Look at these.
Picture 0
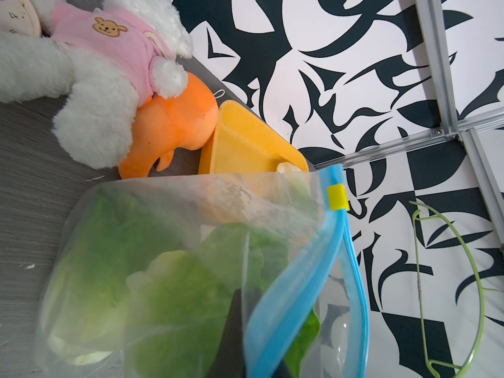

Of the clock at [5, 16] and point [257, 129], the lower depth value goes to the clock at [5, 16].
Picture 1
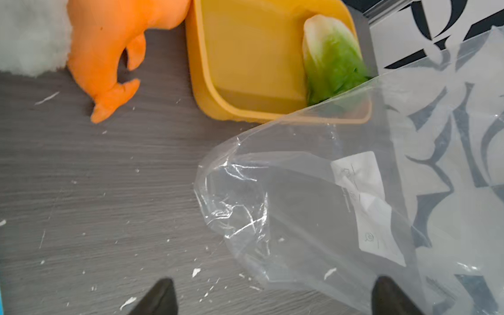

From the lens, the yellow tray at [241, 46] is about 47.9 cm away.
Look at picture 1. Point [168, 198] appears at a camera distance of 37.1 cm.
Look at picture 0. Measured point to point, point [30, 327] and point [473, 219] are 87.2 cm apart.
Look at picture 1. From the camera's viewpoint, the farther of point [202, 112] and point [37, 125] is point [202, 112].
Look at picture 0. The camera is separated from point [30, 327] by 22.7 cm.
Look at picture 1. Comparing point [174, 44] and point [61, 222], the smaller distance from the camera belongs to point [61, 222].
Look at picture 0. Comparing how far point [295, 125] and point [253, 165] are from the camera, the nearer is point [253, 165].
